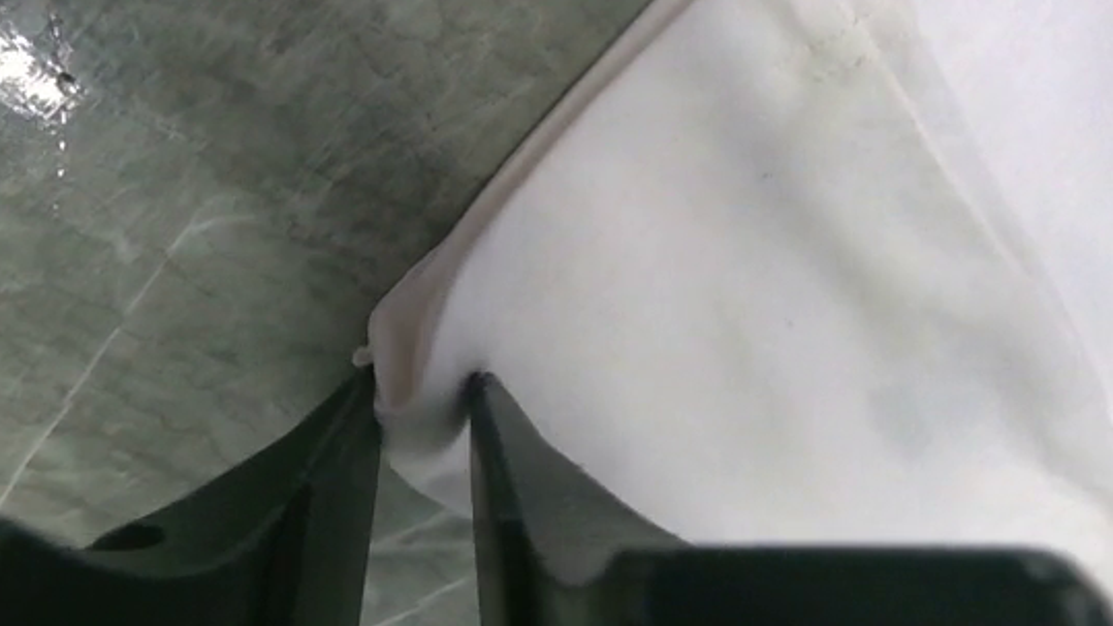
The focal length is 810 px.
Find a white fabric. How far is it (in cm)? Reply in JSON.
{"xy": [748, 275], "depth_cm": 15.6}
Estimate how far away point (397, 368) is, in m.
0.144
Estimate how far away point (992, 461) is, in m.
0.198
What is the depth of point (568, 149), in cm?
13.8
